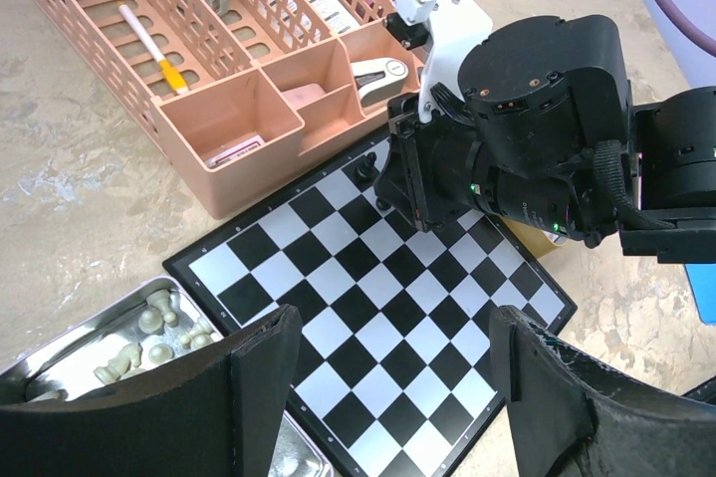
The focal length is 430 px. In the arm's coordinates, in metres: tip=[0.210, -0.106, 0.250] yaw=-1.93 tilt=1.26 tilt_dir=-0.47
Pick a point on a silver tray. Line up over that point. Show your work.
Silver tray: at (57, 367)
Spot straight below the gripper: (313, 378)
Error right in the image ~ -0.173 m
Error up in the image ~ -0.001 m
Image right, in the arm's axes = (cos(yaw), sin(yaw)) = (cos(-1.93), sin(-1.93)) = (-0.352, -0.936)
Image up, in the arm's axes = (-sin(yaw), cos(yaw)) = (0.936, -0.352)
Move = error right * image right + error up * image up = -0.173 * (-0.352, -0.936) + (-0.001) * (0.936, -0.352) = (0.060, 0.162) m
Goal = tip + move = (0.210, -0.106) + (0.060, 0.162) = (0.270, 0.056) m
Length of the move = sqrt(0.060**2 + 0.162**2) = 0.173 m
Already lined up (within 0.02 m)? 0.173 >= 0.02, so no
